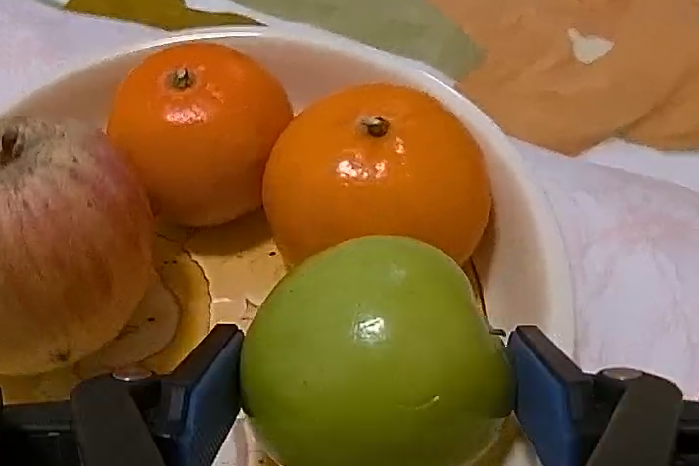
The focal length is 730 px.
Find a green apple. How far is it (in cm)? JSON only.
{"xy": [373, 366], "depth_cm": 11.2}
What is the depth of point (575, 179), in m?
0.25
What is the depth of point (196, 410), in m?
0.10
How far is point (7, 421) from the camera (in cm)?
8.2
